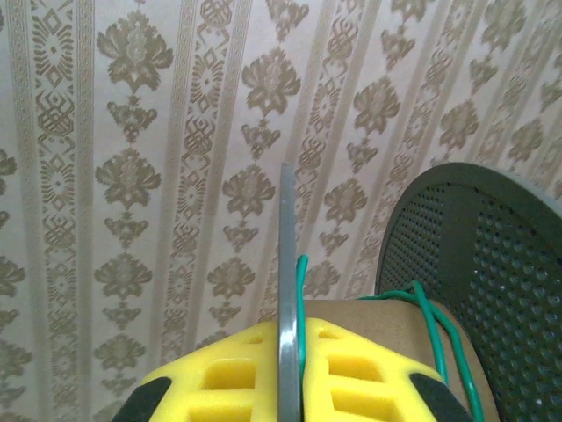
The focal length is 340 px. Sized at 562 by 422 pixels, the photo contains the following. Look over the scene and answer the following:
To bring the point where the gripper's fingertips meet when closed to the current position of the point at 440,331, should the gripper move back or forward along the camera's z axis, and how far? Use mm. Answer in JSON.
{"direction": "forward", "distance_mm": 24}

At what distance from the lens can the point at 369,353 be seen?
0.072 meters

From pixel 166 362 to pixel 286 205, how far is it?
0.530 meters

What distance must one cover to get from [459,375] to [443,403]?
0.200 feet

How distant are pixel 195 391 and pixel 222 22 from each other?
0.364m

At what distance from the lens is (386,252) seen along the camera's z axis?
193mm

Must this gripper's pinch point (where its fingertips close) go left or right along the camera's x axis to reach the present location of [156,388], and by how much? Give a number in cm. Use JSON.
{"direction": "left", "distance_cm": 2.5}

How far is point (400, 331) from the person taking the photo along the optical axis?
115 mm

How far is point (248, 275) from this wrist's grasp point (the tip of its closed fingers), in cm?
41.1

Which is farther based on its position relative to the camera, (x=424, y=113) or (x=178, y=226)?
(x=424, y=113)

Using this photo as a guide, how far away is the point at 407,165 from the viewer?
490mm

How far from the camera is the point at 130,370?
51.1 centimetres

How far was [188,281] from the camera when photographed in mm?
472

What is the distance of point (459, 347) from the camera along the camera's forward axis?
0.110 meters

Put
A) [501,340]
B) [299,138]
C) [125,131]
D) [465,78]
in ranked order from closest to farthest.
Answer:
[501,340]
[125,131]
[299,138]
[465,78]

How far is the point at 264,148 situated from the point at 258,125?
29 millimetres

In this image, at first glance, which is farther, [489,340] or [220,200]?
[220,200]

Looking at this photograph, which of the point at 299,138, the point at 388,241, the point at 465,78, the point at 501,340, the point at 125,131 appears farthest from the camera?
the point at 465,78

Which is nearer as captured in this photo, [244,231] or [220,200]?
[220,200]

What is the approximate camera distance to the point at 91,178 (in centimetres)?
37.5

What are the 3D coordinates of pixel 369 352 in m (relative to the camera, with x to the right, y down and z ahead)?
(0.018, 0.030, 0.072)

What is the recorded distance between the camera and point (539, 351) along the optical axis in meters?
0.086

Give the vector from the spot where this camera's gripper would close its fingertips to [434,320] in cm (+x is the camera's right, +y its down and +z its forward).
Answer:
(5.1, 0.4, 2.6)

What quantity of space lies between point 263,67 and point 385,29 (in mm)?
151

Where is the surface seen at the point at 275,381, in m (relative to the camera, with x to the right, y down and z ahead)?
(-0.002, 0.032, 0.064)

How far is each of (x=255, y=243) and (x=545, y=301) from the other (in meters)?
0.405

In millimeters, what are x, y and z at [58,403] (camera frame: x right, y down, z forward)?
(-333, 283, 500)
